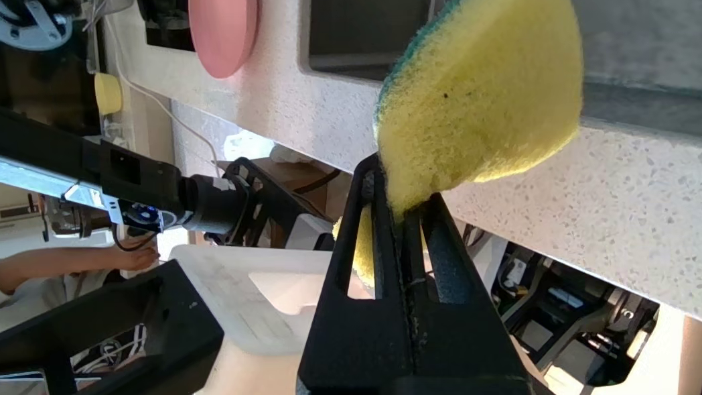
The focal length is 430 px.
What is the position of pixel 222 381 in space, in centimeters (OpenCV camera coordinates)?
(-8.2, 11.7, 27.8)

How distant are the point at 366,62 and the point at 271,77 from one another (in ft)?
0.428

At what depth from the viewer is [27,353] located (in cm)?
28.7

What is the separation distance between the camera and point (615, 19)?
0.440 m

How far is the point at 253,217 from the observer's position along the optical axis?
684mm

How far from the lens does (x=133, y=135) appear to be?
126.8 centimetres

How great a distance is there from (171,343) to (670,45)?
503 mm

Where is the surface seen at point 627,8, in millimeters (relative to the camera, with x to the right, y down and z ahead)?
(280, -192, 432)

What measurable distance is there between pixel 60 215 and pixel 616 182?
4.501ft

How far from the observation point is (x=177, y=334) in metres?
0.283

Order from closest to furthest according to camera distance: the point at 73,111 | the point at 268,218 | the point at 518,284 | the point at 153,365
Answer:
the point at 153,365 → the point at 268,218 → the point at 518,284 → the point at 73,111

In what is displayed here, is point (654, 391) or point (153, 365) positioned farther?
point (654, 391)

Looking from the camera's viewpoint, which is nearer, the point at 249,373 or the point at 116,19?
the point at 249,373

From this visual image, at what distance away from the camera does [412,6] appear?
2.038 feet

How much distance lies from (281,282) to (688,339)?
33.20 inches

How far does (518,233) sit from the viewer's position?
33.8 centimetres

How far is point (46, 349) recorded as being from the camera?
11.55 inches

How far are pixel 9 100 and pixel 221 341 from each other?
1.377 m

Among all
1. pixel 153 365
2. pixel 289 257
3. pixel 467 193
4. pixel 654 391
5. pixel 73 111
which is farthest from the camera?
pixel 73 111

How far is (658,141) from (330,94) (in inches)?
12.75

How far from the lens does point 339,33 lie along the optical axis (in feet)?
1.839

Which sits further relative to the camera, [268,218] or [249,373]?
[268,218]

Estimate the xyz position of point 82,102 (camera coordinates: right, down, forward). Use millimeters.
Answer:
(-853, -300, 1362)
